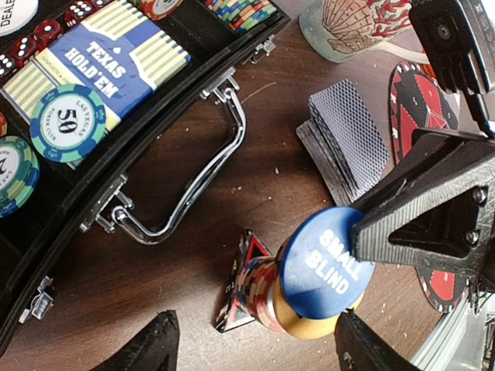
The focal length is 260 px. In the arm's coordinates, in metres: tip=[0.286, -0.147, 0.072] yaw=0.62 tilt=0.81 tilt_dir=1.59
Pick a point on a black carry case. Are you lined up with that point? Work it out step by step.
Black carry case: at (71, 201)
Where the gripper would land if lowered vertically: (203, 297)
Error right in the picture ≈ -0.074 m
Error up in the picture ≈ 0.046 m
Picture right, in the arm's axes = (cos(yaw), sin(yaw)) = (cos(0.62), sin(0.62)) = (0.814, 0.581)
Picture up, in the arm's axes = (-sin(yaw), cos(yaw)) = (-0.581, 0.814)
Move = error right · picture right + error up · picture up = -0.074 · (0.814, 0.581) + 0.046 · (-0.581, 0.814) = (-0.087, -0.006) m
Goal = tip + move = (0.286, -0.147) + (-0.087, -0.006) = (0.199, -0.153) m
Length of the move = √((-0.087)² + (-0.006)²) = 0.087 m
Lined up (within 0.02 m)? 0.087 ≥ 0.02, so no
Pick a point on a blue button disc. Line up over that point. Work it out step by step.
Blue button disc: at (323, 280)
Where the gripper would land if lowered vertically: (203, 297)
Error right in the picture ≈ 0.021 m
Error up in the picture ≈ 0.018 m
Picture right, in the arm's axes = (cos(yaw), sin(yaw)) = (cos(0.62), sin(0.62)) = (0.814, 0.581)
Picture up, in the arm's axes = (-sin(yaw), cos(yaw)) = (-0.581, 0.814)
Move = error right · picture right + error up · picture up = 0.021 · (0.814, 0.581) + 0.018 · (-0.581, 0.814) = (0.007, 0.027) m
Goal = tip + move = (0.286, -0.147) + (0.007, 0.027) = (0.293, -0.120) m
Length of the move = √(0.007² + 0.027²) = 0.028 m
Lined up already (within 0.02 m)? 0.028 ≥ 0.02, so no
